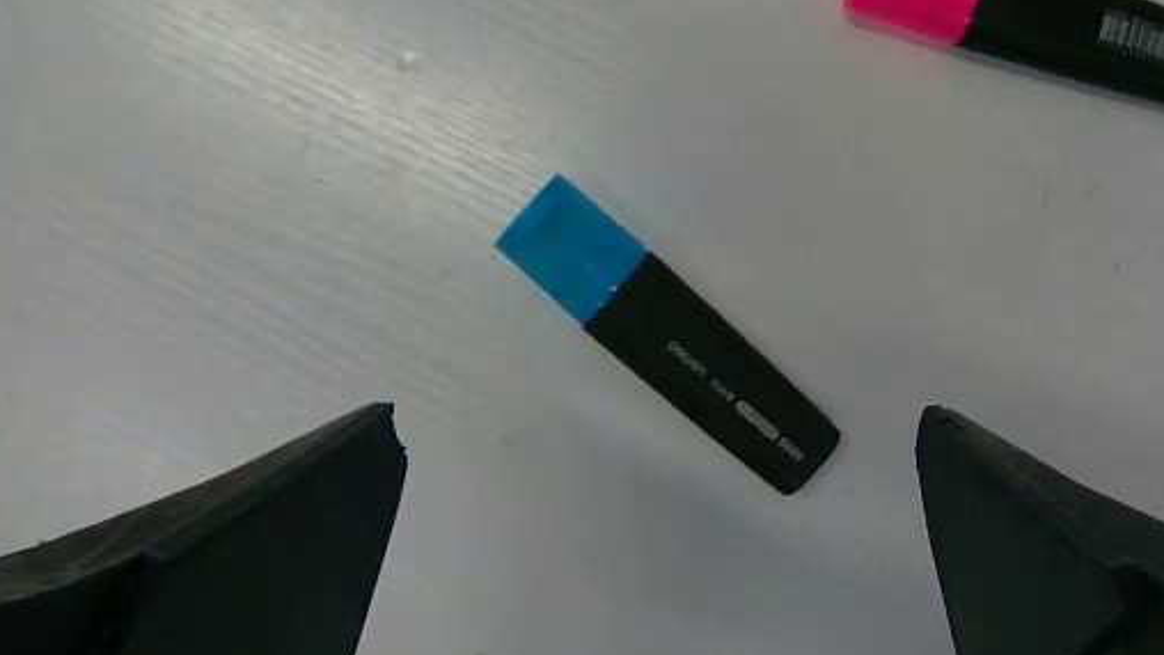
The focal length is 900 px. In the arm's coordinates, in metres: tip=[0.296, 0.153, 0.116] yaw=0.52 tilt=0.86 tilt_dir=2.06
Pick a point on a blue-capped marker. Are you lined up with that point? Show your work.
Blue-capped marker: pixel (672, 340)
Spot straight below the gripper: (660, 381)
Offset right in the image ≈ 0.003 m
Offset up in the image ≈ 0.011 m
Image right, in the arm's axes = (cos(yaw), sin(yaw)) = (cos(0.52), sin(0.52)) = (0.868, 0.497)
Image up, in the arm's axes = (-sin(yaw), cos(yaw)) = (-0.497, 0.868)
Move = offset right × image right + offset up × image up = 0.003 × (0.868, 0.497) + 0.011 × (-0.497, 0.868) = (-0.003, 0.011) m
New position = tip + move = (0.296, 0.153) + (-0.003, 0.011) = (0.293, 0.164) m
Length of the move = √((-0.003)² + 0.011²) = 0.011 m
Lined up (within 0.02 m)? 0.011 < 0.02, so yes
